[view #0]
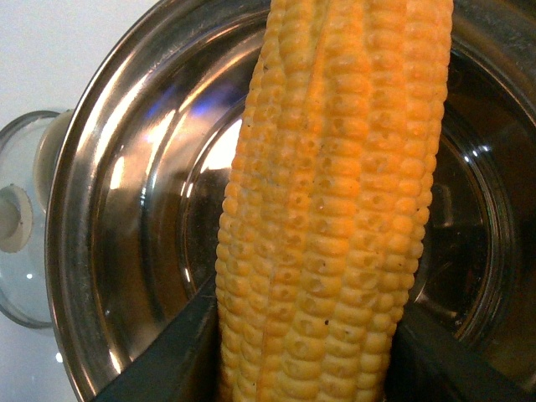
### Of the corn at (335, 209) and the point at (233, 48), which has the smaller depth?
corn at (335, 209)

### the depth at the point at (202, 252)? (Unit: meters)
0.229

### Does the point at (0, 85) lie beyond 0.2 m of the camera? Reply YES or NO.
YES

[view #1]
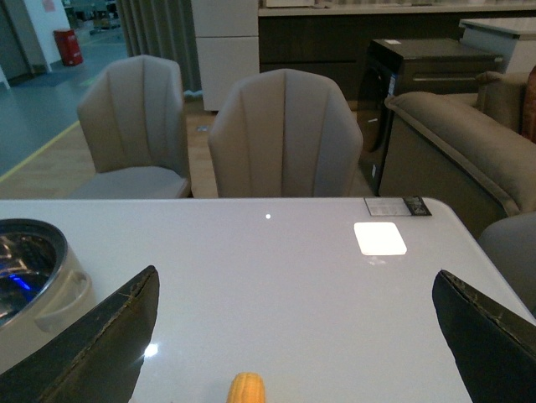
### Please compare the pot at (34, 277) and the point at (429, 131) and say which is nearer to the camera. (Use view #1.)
pot at (34, 277)

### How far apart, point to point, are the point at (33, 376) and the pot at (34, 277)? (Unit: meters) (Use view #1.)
0.533

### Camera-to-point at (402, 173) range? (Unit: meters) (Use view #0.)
0.066

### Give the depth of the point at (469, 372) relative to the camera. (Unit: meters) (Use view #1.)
0.085

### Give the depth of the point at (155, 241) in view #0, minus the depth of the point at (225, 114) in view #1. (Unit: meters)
-0.821

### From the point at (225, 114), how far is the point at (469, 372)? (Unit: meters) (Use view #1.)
1.010

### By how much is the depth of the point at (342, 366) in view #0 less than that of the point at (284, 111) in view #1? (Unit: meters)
1.010

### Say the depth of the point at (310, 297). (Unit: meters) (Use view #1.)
0.555

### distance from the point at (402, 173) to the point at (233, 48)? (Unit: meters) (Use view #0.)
0.121

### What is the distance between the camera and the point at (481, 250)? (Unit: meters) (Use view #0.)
0.166

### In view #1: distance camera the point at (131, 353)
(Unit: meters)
0.083

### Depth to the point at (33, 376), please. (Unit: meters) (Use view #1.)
0.060

